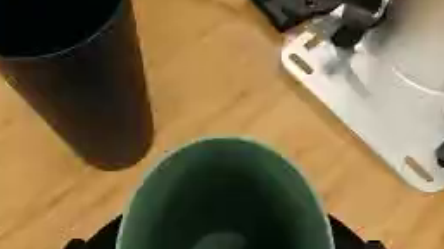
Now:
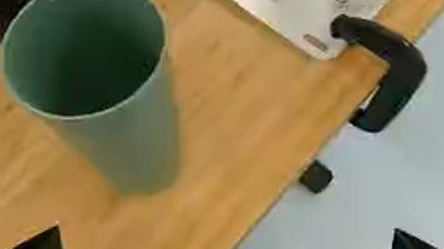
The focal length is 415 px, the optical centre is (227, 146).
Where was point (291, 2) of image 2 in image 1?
[390, 113]
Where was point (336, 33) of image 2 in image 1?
[442, 161]
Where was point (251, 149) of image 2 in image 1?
out of view
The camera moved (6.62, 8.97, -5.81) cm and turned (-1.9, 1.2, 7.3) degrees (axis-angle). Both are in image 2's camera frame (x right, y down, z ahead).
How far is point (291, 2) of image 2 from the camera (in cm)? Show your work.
Match in image 1: (390, 113)
Lens distortion: small
Without the rotation = (390, 113) rotated by (1.9, -1.2, -7.3) degrees = (374, 80)
Shift in x = 374 − 291 = 83 px
Pixels from centre = 374 − 227 = 147 px
Depth = (focal length × move right − pixels from centre × move ahead) ÷ shift = (415 × 6.62 − 147 × (-5.81)) ÷ 83 = (2747.3 − (-854.07)) ÷ 83 = 3601.37 ÷ 83 = 43.4 cm
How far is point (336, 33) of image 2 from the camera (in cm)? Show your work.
Match in image 1: (442, 161)
Lens distortion: small
Without the rotation = (442, 161) rotated by (1.9, -1.2, -7.3) degrees = (430, 121)
Shift in x = 430 − 336 = 94 px
Pixels from centre = 430 − 227 = 203 px
Depth = (focal length × move right − pixels from centre × move ahead) ÷ shift = (415 × 6.62 − 203 × (-5.81)) ÷ 94 = (2747.3 − (-1179.43)) ÷ 94 = 3926.73 ÷ 94 = 41.8 cm
